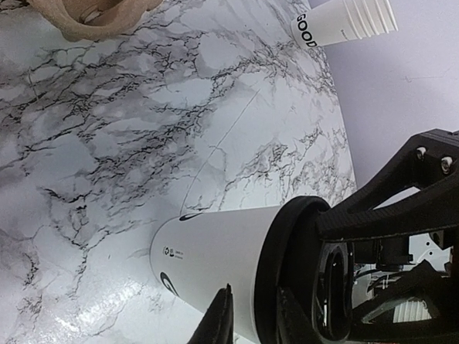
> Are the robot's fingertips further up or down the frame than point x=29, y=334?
In the frame, the robot's fingertips appear further up.
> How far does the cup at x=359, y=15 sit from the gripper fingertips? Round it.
Estimated at 0.41 m.
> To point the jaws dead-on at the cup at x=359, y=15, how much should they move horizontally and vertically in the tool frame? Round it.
Shift 0.17 m right and 0.16 m up.
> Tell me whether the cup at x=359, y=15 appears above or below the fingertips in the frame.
In the frame, the cup at x=359, y=15 is above the fingertips.
